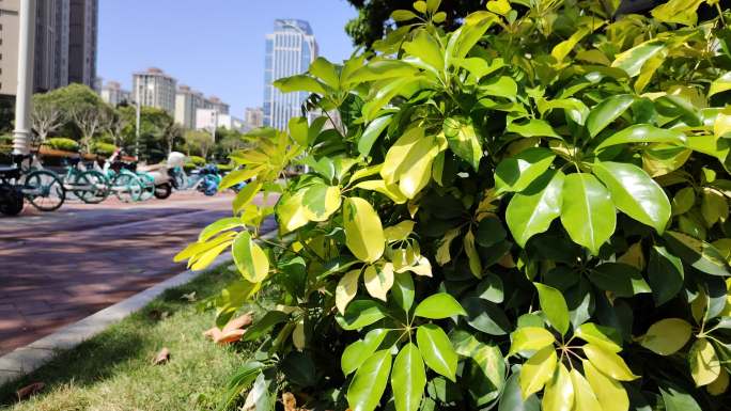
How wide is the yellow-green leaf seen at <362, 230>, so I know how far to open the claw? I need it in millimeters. 44 mm.
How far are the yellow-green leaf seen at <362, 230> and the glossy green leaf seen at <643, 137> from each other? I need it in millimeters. 339 mm.
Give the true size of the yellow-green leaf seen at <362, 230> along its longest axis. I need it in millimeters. 82 mm.
